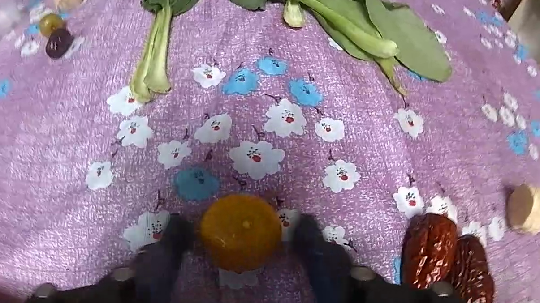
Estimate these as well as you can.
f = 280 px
Of the pair the dark round fruit at x=60, y=40 and the tangerine at x=239, y=228, the one farther out is the dark round fruit.
Measured across, the tangerine at x=239, y=228 comes to 3.1cm.
The 3D distance between the tangerine at x=239, y=228 and the dark round fruit at x=60, y=40 comes to 19.5cm.
